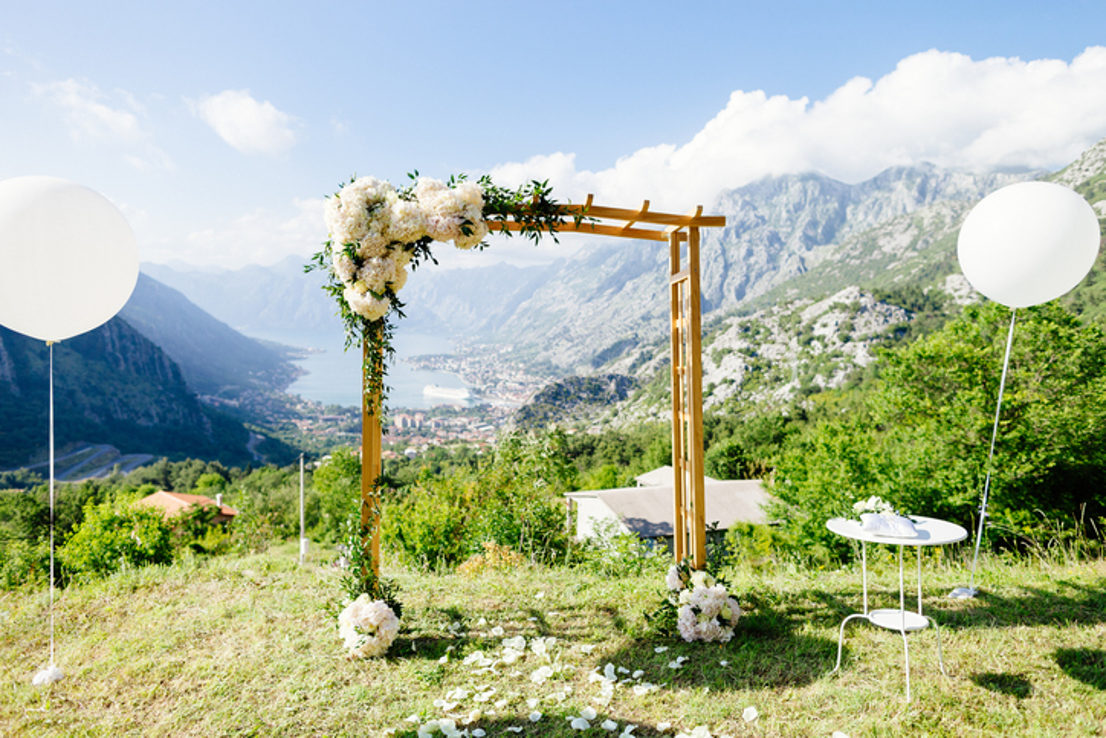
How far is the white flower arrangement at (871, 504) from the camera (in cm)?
338.9
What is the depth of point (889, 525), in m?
3.150
